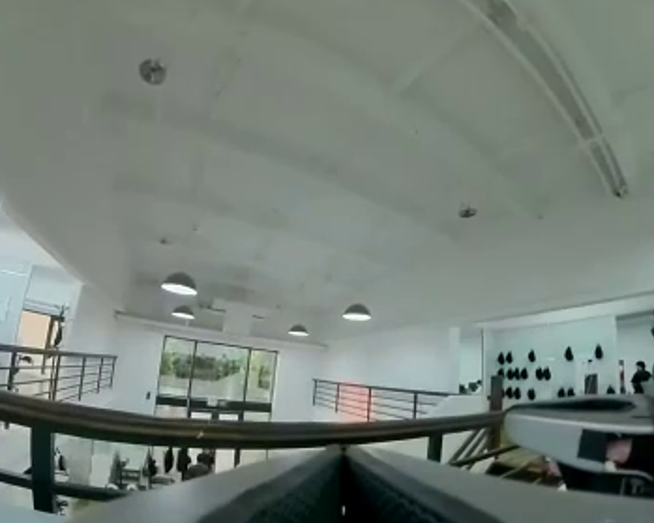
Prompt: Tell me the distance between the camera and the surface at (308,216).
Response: 4.49 m

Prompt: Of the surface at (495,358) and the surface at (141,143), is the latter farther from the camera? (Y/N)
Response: N

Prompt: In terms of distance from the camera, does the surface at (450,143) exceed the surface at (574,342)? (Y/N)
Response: N

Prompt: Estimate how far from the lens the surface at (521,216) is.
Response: 3.70 m

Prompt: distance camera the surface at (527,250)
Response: 3.53 m

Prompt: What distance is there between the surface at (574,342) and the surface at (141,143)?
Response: 7.20 m

